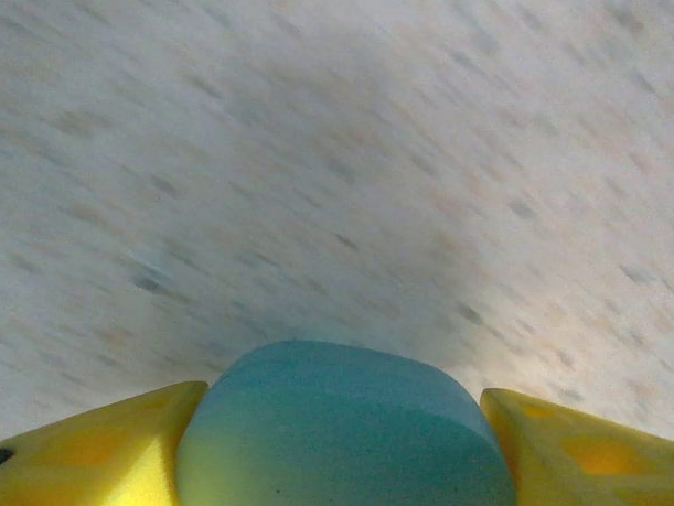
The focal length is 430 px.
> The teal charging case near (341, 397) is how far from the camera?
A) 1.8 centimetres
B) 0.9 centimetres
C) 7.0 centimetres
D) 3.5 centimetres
C
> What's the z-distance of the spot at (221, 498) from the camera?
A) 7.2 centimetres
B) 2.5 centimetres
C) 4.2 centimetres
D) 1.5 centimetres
A
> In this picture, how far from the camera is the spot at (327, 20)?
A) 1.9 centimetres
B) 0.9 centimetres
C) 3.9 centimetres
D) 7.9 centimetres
D
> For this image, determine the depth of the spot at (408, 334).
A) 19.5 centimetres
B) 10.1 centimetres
B
